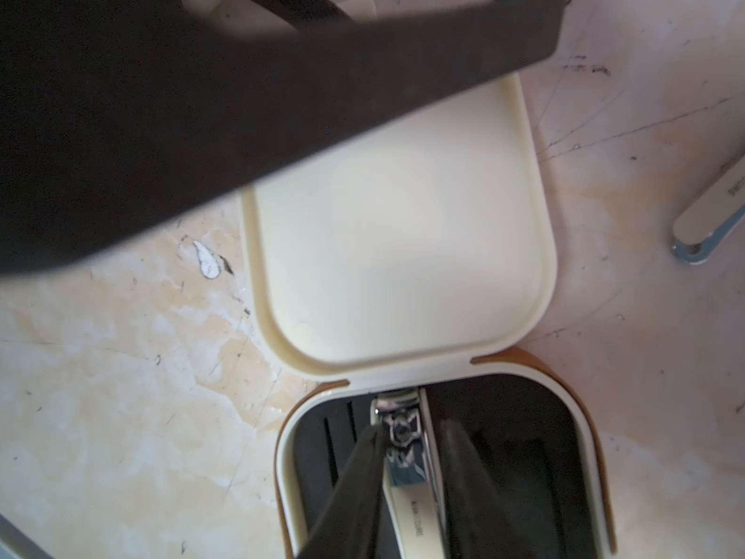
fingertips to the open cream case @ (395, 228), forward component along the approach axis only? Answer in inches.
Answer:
1.9 in
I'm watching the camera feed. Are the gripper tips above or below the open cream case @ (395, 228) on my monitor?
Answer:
below
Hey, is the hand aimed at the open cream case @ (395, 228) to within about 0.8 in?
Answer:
no
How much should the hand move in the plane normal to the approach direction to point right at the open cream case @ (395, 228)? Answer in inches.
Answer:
left 0.2 in and up 1.9 in
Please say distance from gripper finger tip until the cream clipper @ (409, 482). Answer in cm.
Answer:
1.0 cm
